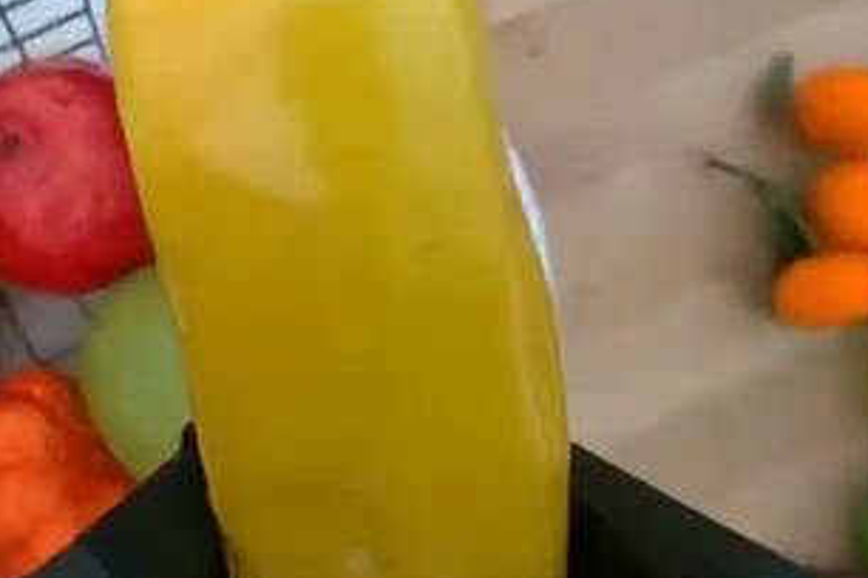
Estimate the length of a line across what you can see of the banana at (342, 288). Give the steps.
True size ≈ 2.9 cm
Edge pixels: (179, 321), (536, 251)
Apparent size = √((536 − 179)² + (321 − 251)²) = 364 px
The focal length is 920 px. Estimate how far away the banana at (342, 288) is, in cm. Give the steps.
Depth = focal length × true size ÷ apparent size = 920 × 2.9 ÷ 364 = 7.3 cm
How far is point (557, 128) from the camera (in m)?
0.391
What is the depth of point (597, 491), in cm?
8.2
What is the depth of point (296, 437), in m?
0.073
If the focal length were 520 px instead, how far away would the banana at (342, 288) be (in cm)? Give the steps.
Depth = focal length × true size ÷ apparent size = 520 × 2.9 ÷ 364 = 4.1 cm
